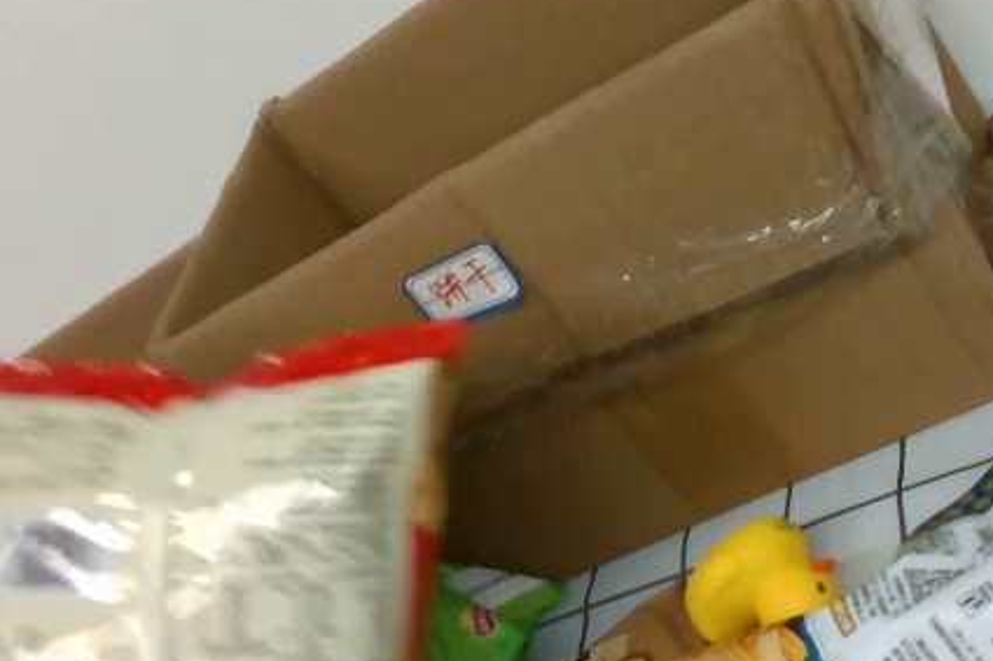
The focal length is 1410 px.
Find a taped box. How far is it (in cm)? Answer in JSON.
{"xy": [676, 145], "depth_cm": 43.6}
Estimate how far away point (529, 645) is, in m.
0.590
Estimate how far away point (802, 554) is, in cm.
49.5
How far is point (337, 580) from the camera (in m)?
0.392
